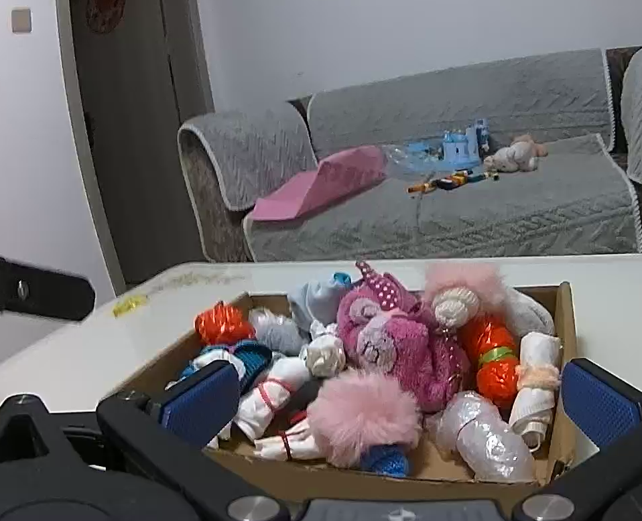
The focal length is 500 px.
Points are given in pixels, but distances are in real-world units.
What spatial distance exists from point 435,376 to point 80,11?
2.884m

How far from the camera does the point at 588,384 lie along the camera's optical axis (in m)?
0.106

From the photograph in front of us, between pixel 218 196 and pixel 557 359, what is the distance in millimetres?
1466

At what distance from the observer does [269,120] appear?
1.793m

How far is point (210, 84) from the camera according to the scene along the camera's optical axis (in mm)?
2311

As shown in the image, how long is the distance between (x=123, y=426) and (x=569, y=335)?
296 millimetres

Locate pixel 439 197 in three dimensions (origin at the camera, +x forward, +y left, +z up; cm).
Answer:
(134.3, -32.3, 17.3)

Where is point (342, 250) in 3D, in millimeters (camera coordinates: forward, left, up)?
(1420, -61, 29)

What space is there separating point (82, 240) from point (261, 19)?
1.223m

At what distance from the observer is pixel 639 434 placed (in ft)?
0.220

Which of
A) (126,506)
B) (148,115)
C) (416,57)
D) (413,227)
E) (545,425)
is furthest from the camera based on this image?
(148,115)

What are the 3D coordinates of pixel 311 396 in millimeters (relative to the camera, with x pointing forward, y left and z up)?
(350, 8, -97)

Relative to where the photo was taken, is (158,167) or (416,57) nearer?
(416,57)

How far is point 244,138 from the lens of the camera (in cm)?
165.4

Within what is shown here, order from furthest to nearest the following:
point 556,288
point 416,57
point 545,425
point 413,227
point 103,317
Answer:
point 416,57 → point 413,227 → point 103,317 → point 556,288 → point 545,425

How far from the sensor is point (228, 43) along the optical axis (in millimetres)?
2191

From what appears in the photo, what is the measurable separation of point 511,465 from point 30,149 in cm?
176.1

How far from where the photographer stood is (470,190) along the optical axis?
1.312 meters

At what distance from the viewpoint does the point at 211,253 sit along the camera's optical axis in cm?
176.8

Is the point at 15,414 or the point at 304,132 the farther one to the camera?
the point at 304,132

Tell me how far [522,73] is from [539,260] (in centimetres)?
124.9

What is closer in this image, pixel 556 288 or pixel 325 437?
pixel 325 437

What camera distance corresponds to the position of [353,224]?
1.383 m
